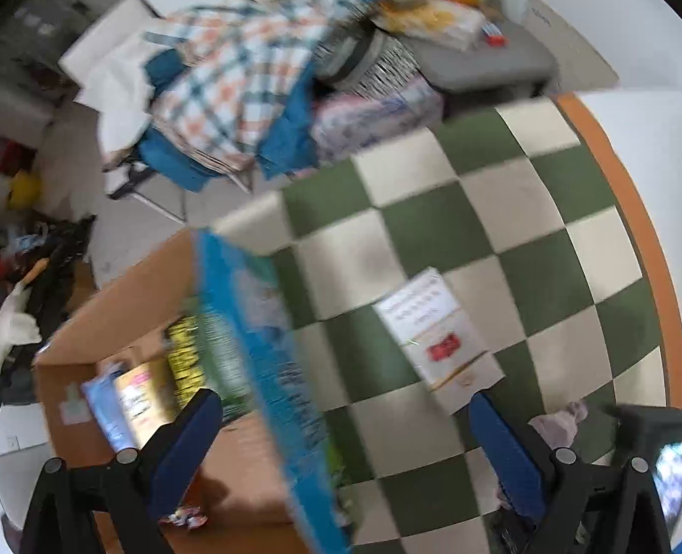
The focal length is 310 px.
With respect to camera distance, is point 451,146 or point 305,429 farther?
point 451,146

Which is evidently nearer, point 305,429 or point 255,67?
point 305,429

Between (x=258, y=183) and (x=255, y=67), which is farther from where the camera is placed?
(x=258, y=183)

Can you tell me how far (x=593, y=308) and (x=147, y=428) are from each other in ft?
1.41

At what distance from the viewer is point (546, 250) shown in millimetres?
217

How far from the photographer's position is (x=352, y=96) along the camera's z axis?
2.340ft

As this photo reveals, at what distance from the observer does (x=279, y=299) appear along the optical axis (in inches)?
10.16

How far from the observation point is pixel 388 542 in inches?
8.06

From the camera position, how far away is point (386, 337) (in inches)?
9.40

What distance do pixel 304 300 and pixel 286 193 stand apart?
0.344 feet

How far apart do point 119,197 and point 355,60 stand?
86.0cm

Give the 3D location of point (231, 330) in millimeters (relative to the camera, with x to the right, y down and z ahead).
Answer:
(-60, 29, 158)

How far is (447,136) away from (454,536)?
1.232ft

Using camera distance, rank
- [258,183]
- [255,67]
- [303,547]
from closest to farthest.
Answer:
1. [303,547]
2. [255,67]
3. [258,183]

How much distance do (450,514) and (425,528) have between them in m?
0.03

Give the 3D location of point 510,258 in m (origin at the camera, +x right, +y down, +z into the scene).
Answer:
(0.139, -0.017, 0.224)

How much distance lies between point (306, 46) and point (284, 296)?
1.958 feet

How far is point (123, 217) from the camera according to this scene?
1358 mm

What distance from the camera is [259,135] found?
2.241ft

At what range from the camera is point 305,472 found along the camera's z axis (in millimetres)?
158

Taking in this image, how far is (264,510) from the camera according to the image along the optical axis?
227 millimetres

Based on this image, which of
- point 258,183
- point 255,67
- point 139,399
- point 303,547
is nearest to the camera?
point 303,547

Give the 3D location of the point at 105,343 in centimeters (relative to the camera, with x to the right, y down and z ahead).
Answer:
(-26.9, 7.0, 26.7)
